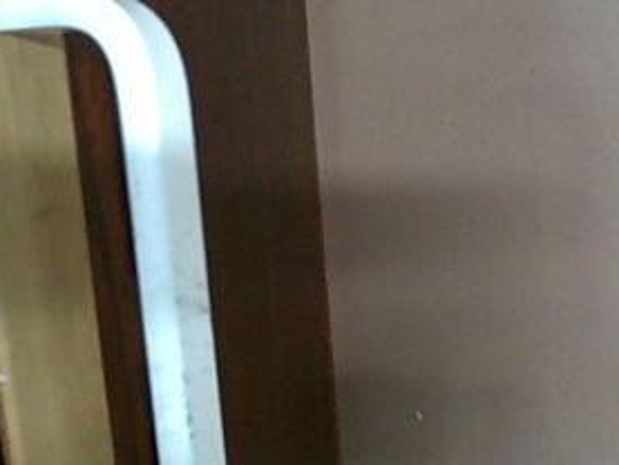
measured depth of the surface at [253, 177]: 26.0 cm
measured depth of the light-wood strip at [23, 305]: 16.3 cm
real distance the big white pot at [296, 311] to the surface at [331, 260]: no big white pot in this image
the surface at [260, 191] depth estimate: 26.3 cm
handle position in the image: [170, 394]
